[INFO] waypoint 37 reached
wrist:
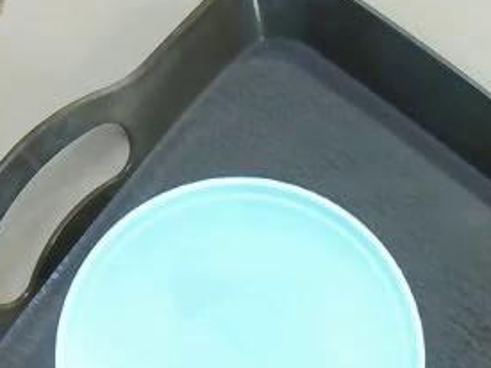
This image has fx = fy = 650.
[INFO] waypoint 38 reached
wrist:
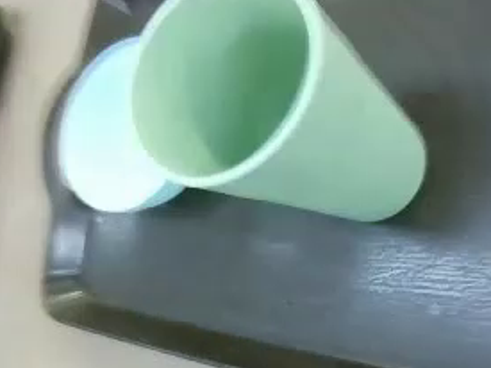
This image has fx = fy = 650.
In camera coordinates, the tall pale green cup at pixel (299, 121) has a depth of 22cm.
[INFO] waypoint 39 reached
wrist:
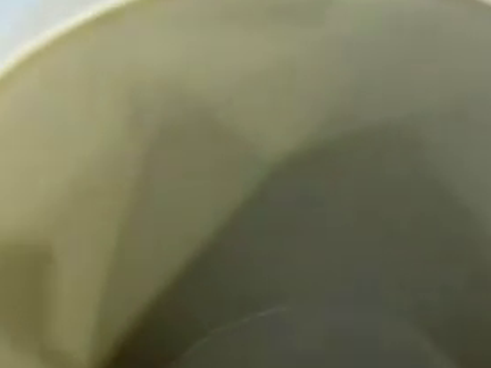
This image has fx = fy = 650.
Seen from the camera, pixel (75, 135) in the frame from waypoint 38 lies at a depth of 44cm.
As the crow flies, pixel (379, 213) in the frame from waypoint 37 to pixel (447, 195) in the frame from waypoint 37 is 3cm.
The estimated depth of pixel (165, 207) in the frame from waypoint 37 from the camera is 20cm.
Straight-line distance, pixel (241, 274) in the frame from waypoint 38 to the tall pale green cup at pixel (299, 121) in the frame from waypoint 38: 21cm.
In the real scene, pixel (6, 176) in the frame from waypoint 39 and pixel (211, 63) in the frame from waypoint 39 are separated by 5cm, point to point.
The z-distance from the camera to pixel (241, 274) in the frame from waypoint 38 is 41cm.
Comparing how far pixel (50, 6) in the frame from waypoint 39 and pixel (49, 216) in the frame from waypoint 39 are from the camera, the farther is pixel (50, 6) in the frame from waypoint 39.
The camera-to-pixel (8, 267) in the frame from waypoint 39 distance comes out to 12cm.
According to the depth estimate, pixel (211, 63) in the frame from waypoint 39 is 13cm from the camera.
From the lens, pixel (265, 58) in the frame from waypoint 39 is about 13cm away.
